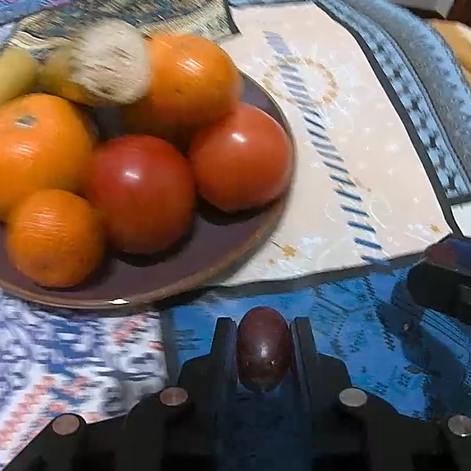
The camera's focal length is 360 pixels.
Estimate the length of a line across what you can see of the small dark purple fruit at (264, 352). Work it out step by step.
Actual size ≈ 2.9 cm
Opposite edges: (264, 306), (264, 391)
Size in the image = 391 - 306 = 85 px
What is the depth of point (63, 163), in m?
0.13
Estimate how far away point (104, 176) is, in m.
0.12
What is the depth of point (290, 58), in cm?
24.9
